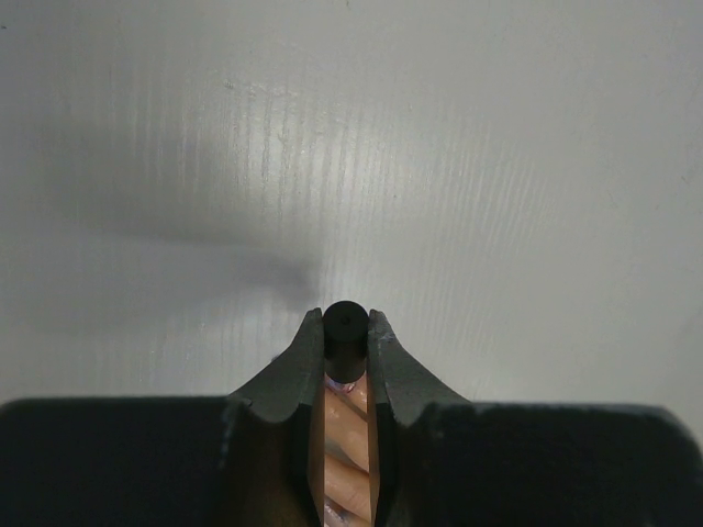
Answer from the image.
more distant of point 493,255 / point 221,286:
point 493,255
more distant of point 454,325 / point 322,261:
point 454,325
more distant of point 477,281 / point 332,212:
point 477,281
point 514,253 camera depth (centimeters):
20.6
